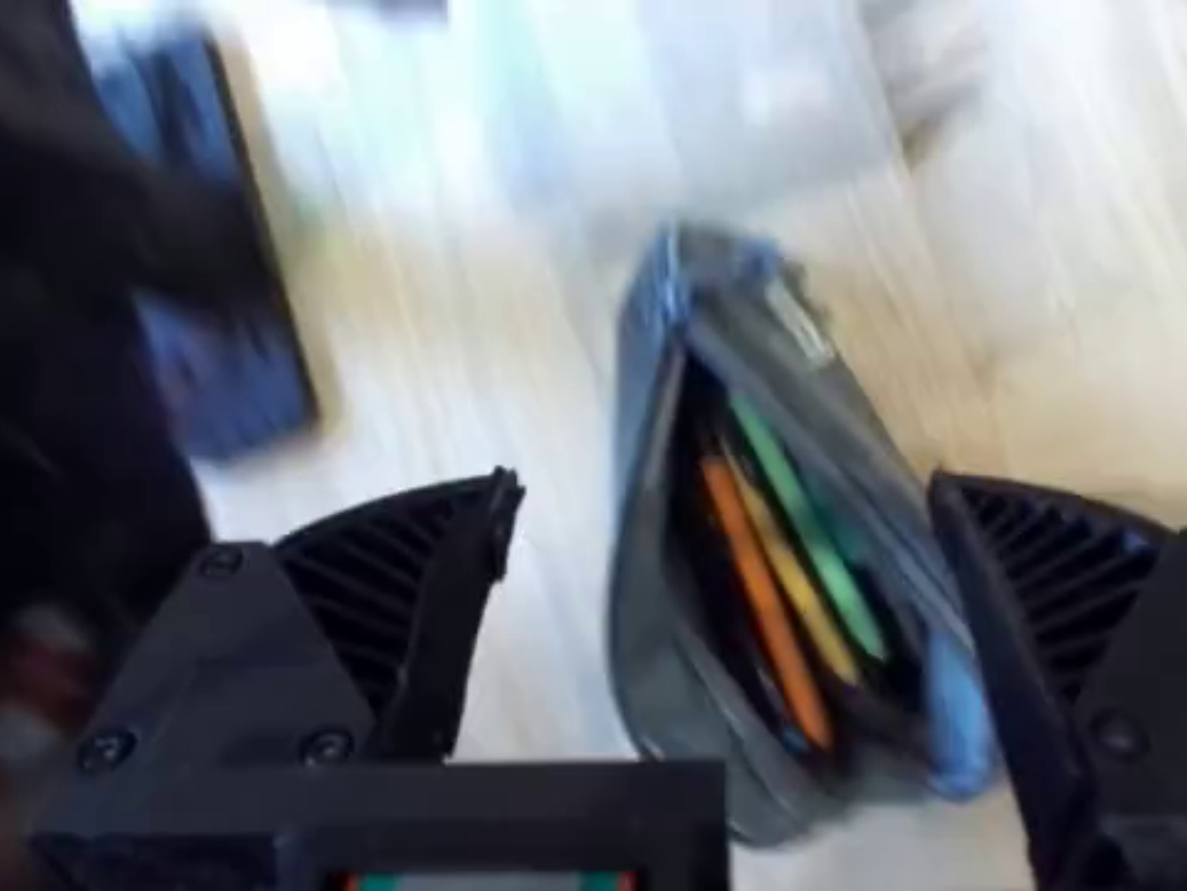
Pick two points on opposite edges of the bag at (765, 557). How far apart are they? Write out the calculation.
Physical size ≈ 23.3 cm
Edges: (686, 227), (829, 818)
Apparent size = √((829 - 686)² + (818 - 227)²) = 608 px
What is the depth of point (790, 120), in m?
0.392
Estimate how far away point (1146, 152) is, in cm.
36.6
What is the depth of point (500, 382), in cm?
40.9
